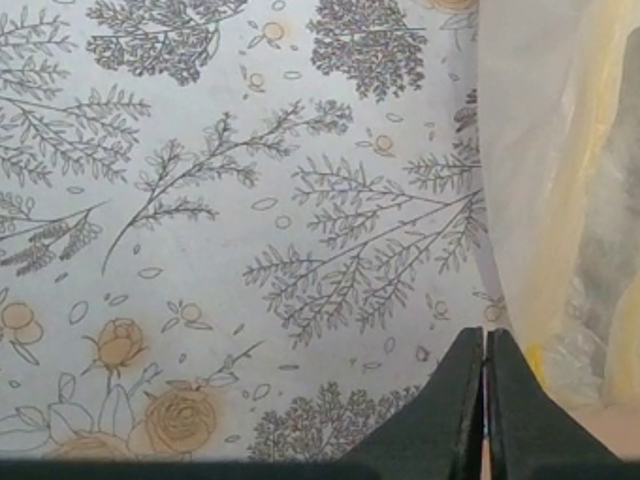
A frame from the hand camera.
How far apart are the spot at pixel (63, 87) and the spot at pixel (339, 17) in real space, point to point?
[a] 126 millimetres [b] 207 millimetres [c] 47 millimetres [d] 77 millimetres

a

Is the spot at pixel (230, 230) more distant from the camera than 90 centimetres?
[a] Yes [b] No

b

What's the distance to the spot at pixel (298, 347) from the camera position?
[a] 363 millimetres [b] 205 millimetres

a

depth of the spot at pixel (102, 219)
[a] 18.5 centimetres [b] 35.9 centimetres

b

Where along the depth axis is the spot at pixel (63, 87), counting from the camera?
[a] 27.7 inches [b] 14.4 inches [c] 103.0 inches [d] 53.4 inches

b

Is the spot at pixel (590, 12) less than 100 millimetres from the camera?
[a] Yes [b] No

b

